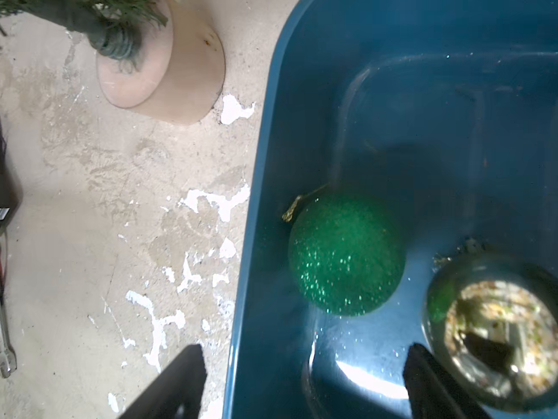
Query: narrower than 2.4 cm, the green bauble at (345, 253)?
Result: No
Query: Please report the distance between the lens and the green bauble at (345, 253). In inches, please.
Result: Estimated at 4.9 in.
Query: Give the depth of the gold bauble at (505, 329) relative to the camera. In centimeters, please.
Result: The depth is 10.6 cm.
